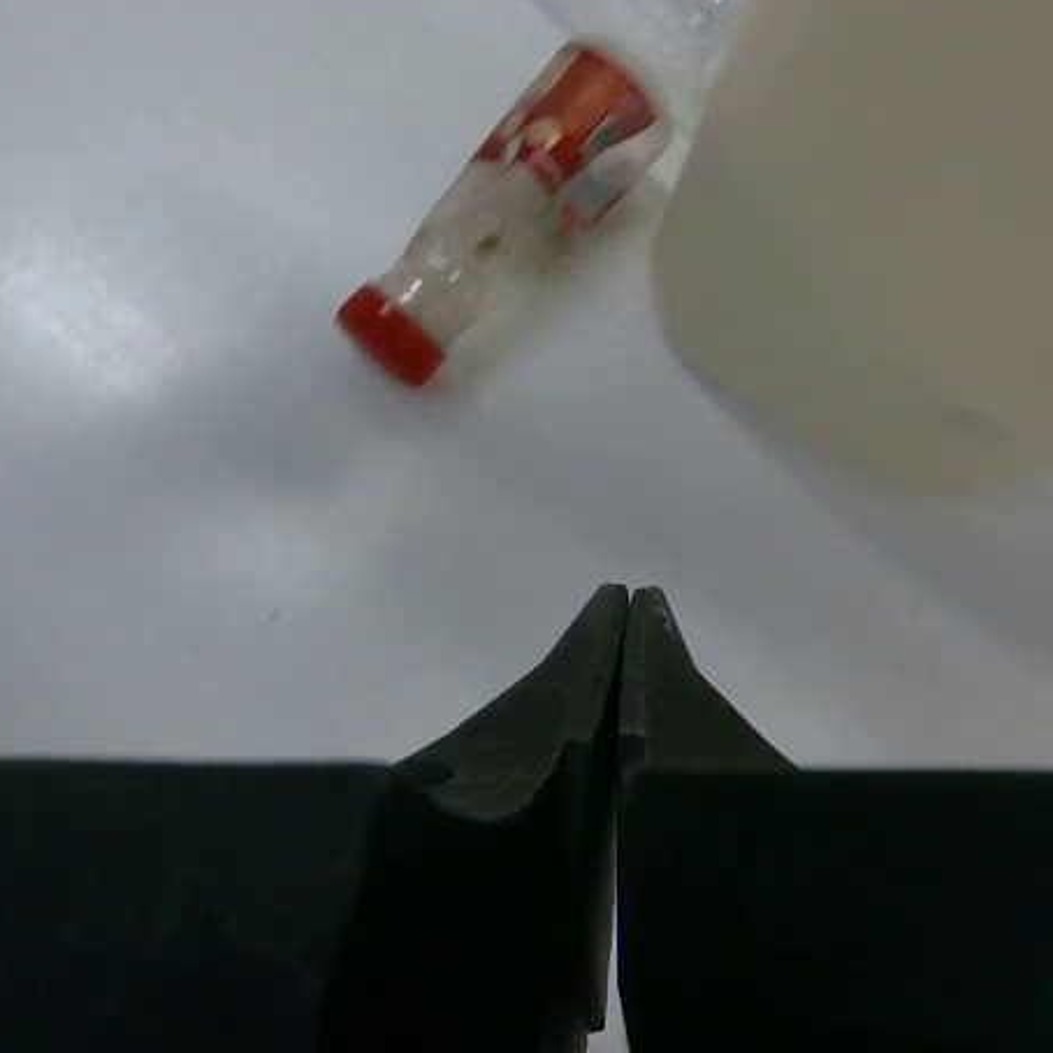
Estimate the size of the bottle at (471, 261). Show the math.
True size ≈ 14.3 cm
Endpoints: (381, 365), (636, 73)
Size in the image = sqrt((636 - 381)^2 + (365 - 73)^2) = 388 px
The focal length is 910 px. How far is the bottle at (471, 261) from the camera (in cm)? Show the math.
Depth = focal length * true size / size in the image = 910 * 14.3 / 388 = 33.5 cm
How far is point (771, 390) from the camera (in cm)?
38.7
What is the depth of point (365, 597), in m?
0.338
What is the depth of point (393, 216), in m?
0.372
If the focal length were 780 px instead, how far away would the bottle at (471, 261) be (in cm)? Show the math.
Depth = focal length * true size / size in the image = 780 * 14.3 / 388 = 28.7 cm
